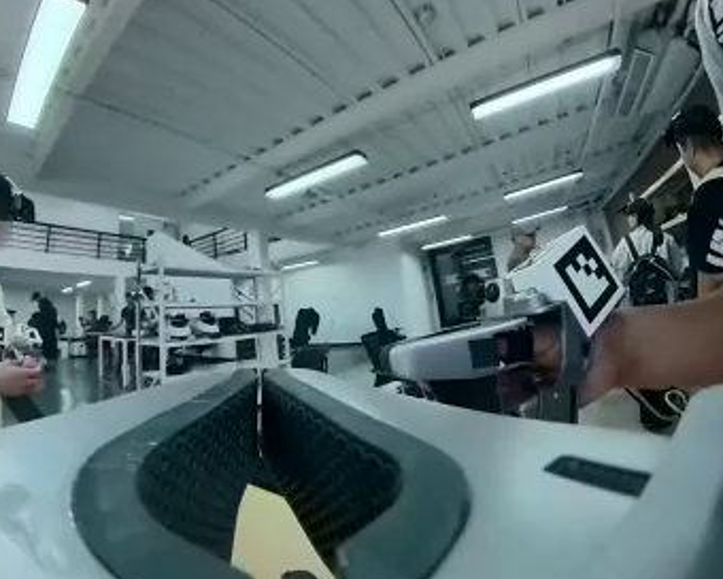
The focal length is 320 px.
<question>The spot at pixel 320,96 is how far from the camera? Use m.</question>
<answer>2.34 meters.</answer>
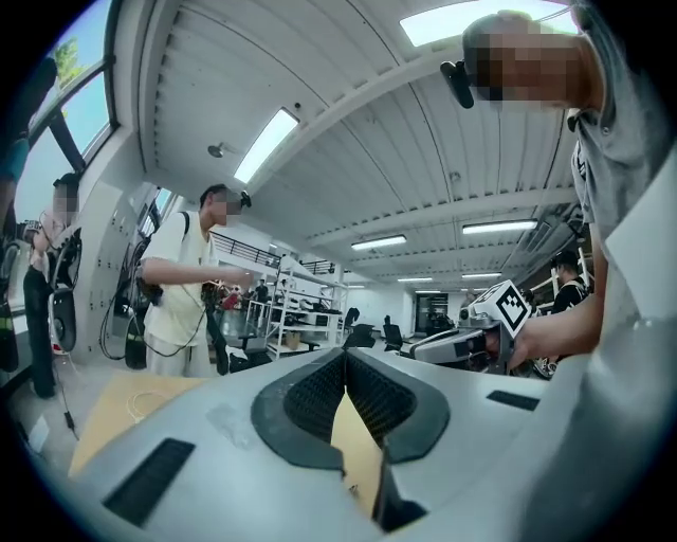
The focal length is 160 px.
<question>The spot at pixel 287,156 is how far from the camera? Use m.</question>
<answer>1.58 meters.</answer>
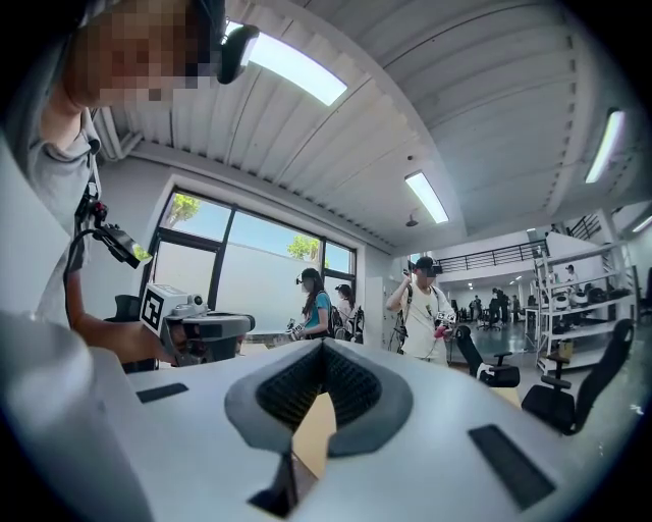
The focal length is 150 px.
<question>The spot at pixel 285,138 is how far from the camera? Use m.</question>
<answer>1.40 meters.</answer>
